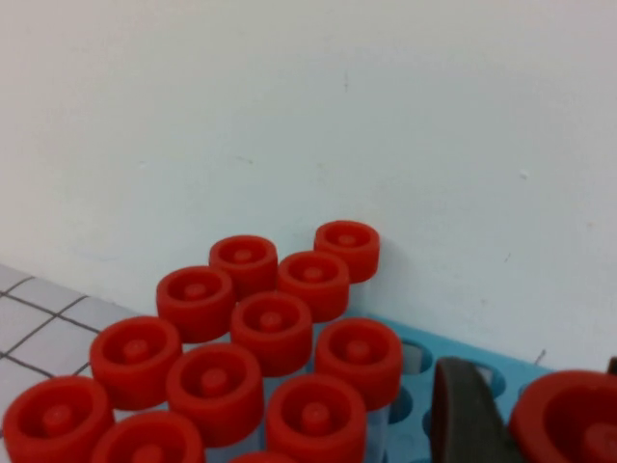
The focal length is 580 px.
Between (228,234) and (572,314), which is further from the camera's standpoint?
(228,234)

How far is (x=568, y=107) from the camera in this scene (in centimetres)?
19.8

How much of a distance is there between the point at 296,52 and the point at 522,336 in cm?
14.9

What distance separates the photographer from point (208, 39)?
24.8 cm

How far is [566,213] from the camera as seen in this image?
0.704 ft

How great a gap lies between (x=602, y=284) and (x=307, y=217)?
123 millimetres

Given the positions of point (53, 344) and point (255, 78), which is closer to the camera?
point (255, 78)

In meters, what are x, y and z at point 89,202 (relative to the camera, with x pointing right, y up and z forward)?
(-0.120, 0.021, 0.331)

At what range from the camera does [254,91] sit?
0.251 meters

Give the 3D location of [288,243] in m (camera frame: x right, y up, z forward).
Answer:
(-0.006, -0.002, 0.278)

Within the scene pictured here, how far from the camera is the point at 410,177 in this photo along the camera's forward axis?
0.234m

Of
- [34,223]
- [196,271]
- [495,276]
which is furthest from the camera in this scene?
[34,223]

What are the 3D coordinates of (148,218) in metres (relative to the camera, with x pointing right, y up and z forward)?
(-0.082, 0.011, 0.316)

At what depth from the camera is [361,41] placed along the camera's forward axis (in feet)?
0.718

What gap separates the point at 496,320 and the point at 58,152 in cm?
24.3

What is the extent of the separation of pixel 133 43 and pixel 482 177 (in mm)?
166

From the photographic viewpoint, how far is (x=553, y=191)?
0.213 meters

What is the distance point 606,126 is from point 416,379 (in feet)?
0.390

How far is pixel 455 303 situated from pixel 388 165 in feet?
0.221

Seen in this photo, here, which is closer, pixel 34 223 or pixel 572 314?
pixel 572 314

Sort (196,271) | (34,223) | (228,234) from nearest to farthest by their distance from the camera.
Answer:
1. (196,271)
2. (228,234)
3. (34,223)

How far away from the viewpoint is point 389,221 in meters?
0.248

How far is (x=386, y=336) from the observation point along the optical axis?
172mm
